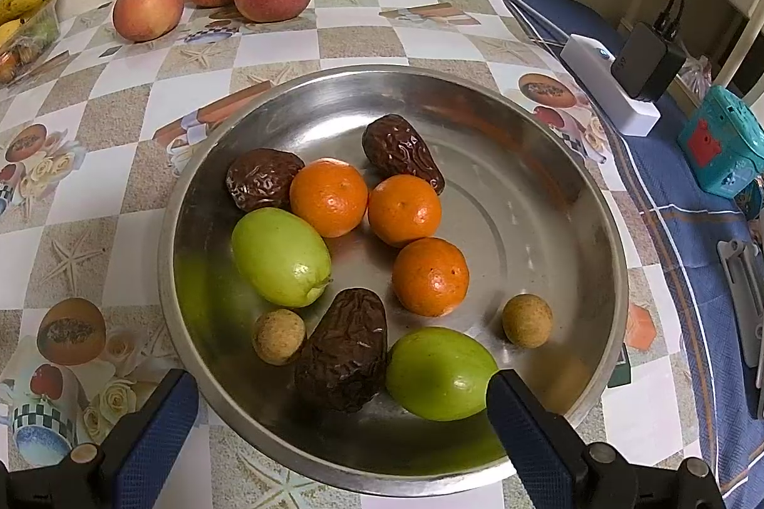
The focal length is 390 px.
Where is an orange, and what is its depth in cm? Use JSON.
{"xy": [329, 195], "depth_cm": 17.8}
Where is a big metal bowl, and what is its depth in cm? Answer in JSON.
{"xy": [530, 223], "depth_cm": 20.7}
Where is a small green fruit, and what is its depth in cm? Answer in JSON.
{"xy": [440, 370], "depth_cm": 13.8}
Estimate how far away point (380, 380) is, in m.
0.147
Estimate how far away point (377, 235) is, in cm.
18.8
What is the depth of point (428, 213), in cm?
17.6
